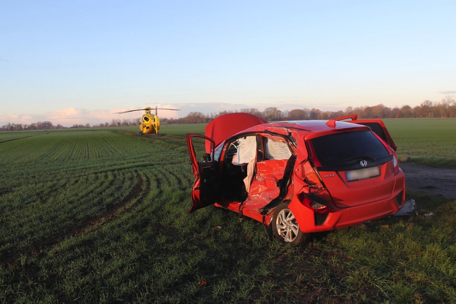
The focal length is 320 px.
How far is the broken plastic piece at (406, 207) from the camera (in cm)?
505.1
